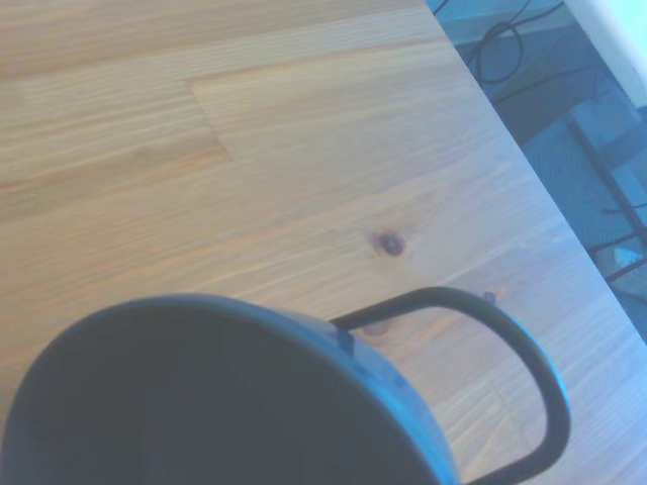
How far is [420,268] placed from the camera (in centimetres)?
30.3

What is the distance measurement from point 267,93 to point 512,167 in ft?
0.501

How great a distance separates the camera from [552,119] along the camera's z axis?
2.257 ft

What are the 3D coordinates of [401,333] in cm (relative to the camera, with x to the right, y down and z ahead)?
(3.6, 4.0, 28.2)

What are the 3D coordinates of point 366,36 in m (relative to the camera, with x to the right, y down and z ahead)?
(0.026, -0.120, 0.359)

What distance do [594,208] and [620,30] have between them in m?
1.359

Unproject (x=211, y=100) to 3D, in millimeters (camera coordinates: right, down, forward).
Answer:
(-51, -68, 291)

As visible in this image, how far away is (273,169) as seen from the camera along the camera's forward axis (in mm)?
290

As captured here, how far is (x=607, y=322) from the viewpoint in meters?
0.346

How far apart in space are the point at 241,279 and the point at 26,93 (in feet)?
0.373

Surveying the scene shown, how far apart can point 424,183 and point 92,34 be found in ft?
0.573

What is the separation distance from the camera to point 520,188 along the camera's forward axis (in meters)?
0.361

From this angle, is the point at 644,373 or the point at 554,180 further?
the point at 554,180

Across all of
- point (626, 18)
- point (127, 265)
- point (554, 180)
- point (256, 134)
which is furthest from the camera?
point (554, 180)

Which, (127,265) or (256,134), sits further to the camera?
(256,134)

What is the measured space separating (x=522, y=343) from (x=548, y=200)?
0.266 m

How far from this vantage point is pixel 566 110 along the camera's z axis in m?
0.673

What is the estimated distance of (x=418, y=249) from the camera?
30.8cm

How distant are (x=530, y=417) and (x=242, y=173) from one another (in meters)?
0.176

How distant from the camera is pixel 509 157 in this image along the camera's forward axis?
0.369 m

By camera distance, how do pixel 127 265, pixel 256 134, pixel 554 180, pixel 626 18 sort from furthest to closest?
pixel 554 180
pixel 626 18
pixel 256 134
pixel 127 265

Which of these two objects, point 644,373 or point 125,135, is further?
point 644,373

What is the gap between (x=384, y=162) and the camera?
0.323 metres
